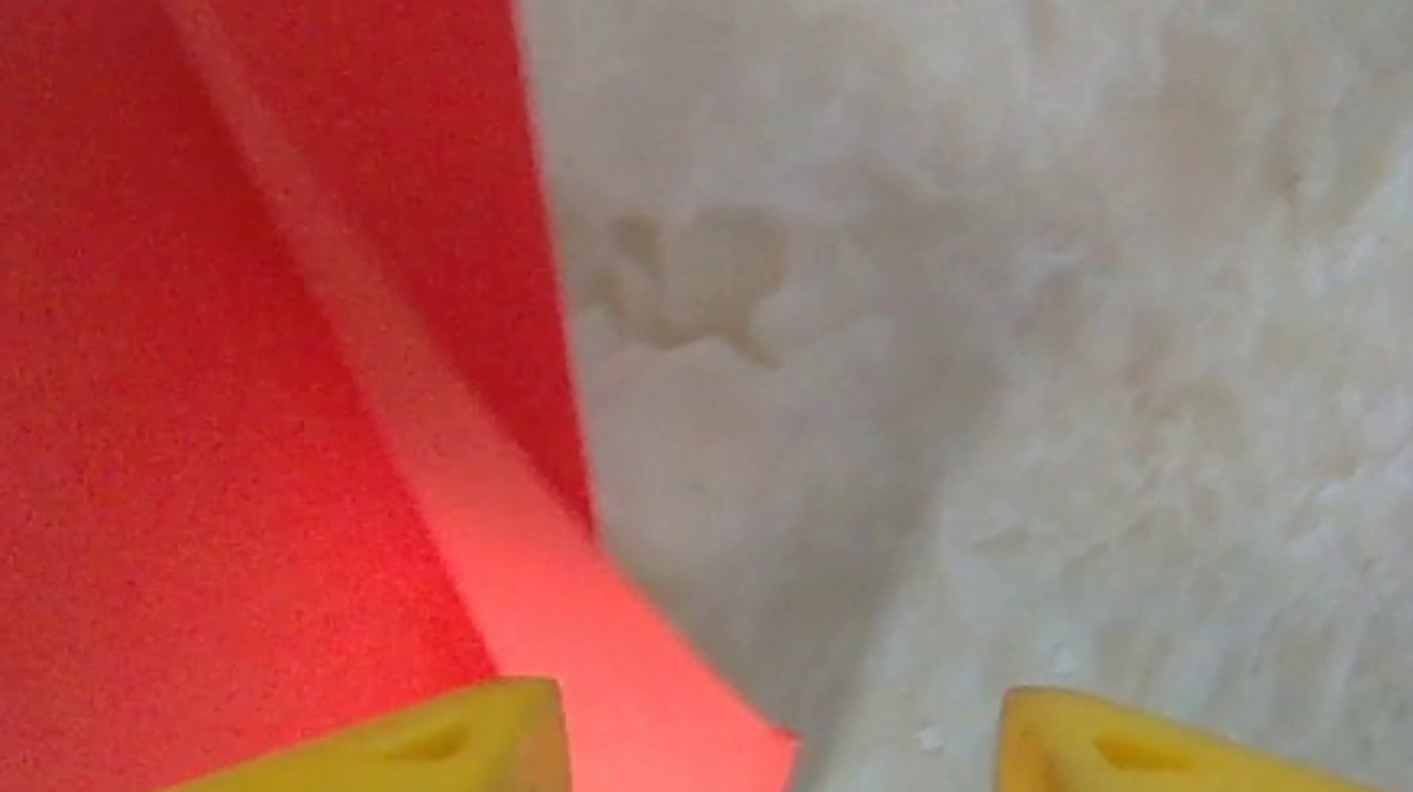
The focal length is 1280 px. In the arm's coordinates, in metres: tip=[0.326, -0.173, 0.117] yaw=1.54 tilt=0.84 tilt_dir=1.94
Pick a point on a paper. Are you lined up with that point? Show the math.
Paper: pixel (118, 305)
Spot straight below the gripper: (218, 453)
Gap right in the image: about -0.011 m
Gap up in the image: about 0.022 m
Image right, in the arm's axes = (cos(yaw), sin(yaw)) = (cos(1.54), sin(1.54)) = (0.031, 1.000)
Image up, in the arm's axes = (-sin(yaw), cos(yaw)) = (-1.000, 0.031)
Move = gap right * image right + gap up * image up = -0.011 * (0.031, 1.000) + 0.022 * (-1.000, 0.031) = (-0.022, -0.010) m
New position = tip + move = (0.326, -0.173) + (-0.022, -0.010) = (0.304, -0.183) m
Distance to move = sqrt((-0.022)^2 + (-0.010)^2) = 0.024 m
Lined up (within 0.02 m)? 0.024 >= 0.02, so no
